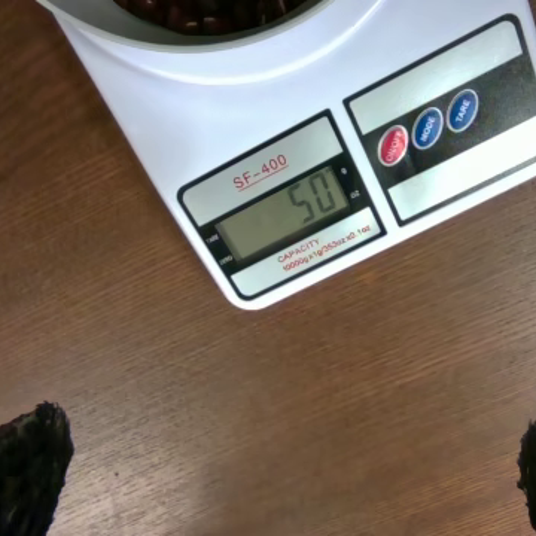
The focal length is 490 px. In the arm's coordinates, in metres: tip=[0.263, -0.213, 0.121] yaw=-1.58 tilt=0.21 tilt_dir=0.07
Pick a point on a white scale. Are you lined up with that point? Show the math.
White scale: at (325, 131)
Going straight down, the gripper lands at: (307, 282)
Offset right in the image ≈ 0.006 m
Offset up in the image ≈ 0.061 m
Image right, in the arm's axes = (cos(yaw), sin(yaw)) = (cos(-1.58), sin(-1.58)) = (-0.009, -1.000)
Image up, in the arm's axes = (-sin(yaw), cos(yaw)) = (1.000, -0.009)
Move = offset right × image right + offset up × image up = 0.006 × (-0.009, -1.000) + 0.061 × (1.000, -0.009) = (0.061, -0.007) m
New position = tip + move = (0.263, -0.213) + (0.061, -0.007) = (0.324, -0.220) m
Length of the move = √(0.061² + (-0.007)²) = 0.061 m
Lined up (within 0.02 m)? 0.061 ≥ 0.02, so no
